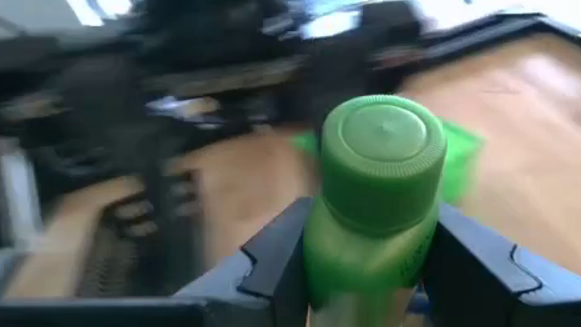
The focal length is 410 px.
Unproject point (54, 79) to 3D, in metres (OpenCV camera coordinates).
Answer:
(-0.085, -0.031, 0.152)

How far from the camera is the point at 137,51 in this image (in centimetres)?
16.5

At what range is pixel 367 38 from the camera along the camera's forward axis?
0.163 m

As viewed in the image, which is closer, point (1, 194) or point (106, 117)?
point (106, 117)

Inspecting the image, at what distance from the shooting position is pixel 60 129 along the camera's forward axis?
6.73 inches

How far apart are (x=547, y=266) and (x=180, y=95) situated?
155 millimetres

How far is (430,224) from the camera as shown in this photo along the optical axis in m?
0.079

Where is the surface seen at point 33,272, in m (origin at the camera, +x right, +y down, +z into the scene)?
(-0.283, 0.120, 0.481)

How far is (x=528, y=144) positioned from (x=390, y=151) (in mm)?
371

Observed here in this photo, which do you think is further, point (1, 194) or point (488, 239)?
point (1, 194)

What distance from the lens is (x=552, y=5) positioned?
0.532 metres

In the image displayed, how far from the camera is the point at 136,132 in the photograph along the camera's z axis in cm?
15.8

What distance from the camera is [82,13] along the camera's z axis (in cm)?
292.1

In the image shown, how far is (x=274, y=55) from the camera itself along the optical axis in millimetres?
178

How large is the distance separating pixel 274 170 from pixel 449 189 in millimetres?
212

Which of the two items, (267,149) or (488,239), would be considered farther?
(267,149)

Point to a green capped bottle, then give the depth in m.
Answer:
(379, 197), 0.065 m

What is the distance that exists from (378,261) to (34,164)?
0.610m
